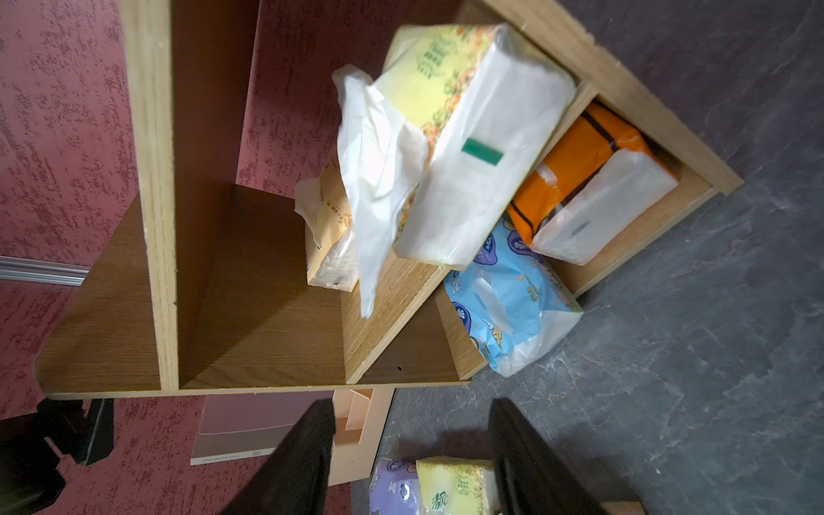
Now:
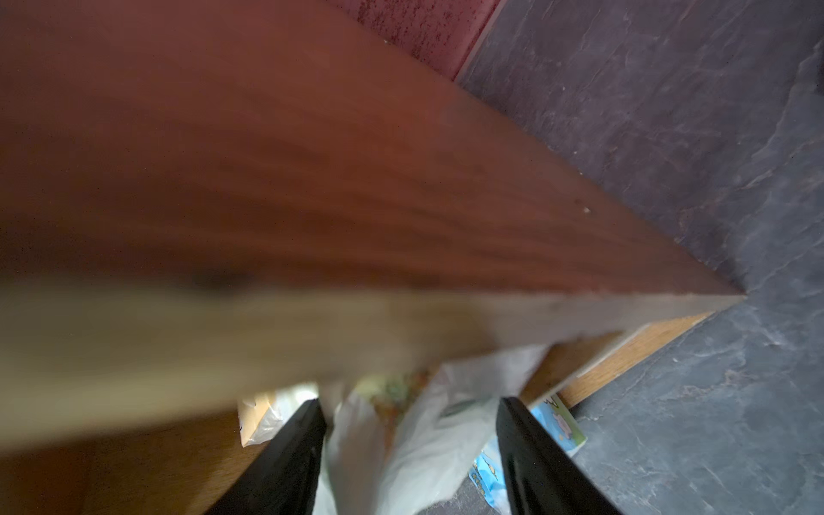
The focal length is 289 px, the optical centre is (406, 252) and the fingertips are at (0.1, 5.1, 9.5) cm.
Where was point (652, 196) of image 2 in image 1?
[682, 100]
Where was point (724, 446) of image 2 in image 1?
[723, 307]
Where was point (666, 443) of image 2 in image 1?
[670, 314]
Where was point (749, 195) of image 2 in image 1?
[773, 80]
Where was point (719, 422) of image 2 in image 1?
[721, 287]
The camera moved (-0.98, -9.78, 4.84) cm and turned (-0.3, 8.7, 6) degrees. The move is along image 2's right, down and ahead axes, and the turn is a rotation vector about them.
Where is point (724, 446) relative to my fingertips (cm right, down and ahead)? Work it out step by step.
Match in image 1: (723, 307)
Lens distortion: small
With the camera's turn undone = (723, 307) rotated by (0.3, -8.7, -6) degrees = (643, 271)
Shift in y = 271 - 446 = -175 px
Pixels from centre = 271 - 252 = 19 px
Depth = (focal length × move down - pixels from centre × move ahead) / shift = (289 × (-9.78) - 19 × 4.84) / (-175) = (-2826.42 - 91.96) / (-175) = -2918.38 / (-175) = 16.7 cm
Right of the camera ≈ 18.4 cm
Down from the camera ≈ 10.5 cm
From the fingertips = (right, down, depth) - fingertips = (18.4, 10.5, 16.7) - (0.1, 5.1, 9.5) = (18.3, 5.4, 7.2) cm
If I closed now, would that point be between the fingertips? no
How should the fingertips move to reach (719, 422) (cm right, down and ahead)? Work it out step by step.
Match in image 1: (721, 287)
Lens distortion: small
With the camera's turn undone = (721, 287) rotated by (0.3, -8.7, -6) degrees = (640, 254)
Shift in y = 254 - 422 = -168 px
Pixels from centre = 254 - 252 = 2 px
Depth = (focal length × move down - pixels from centre × move ahead) / shift = (289 × (-9.78) - 2 × 4.84) / (-168) = (-2826.42 - 9.68) / (-168) = -2836.1 / (-168) = 16.9 cm
Right of the camera ≈ 18.3 cm
Down from the camera ≈ 9.3 cm
From the fingertips = (right, down, depth) - fingertips = (18.3, 9.3, 16.9) - (0.1, 5.1, 9.5) = (18.2, 4.2, 7.4) cm
If I closed now, would that point be between the fingertips? no
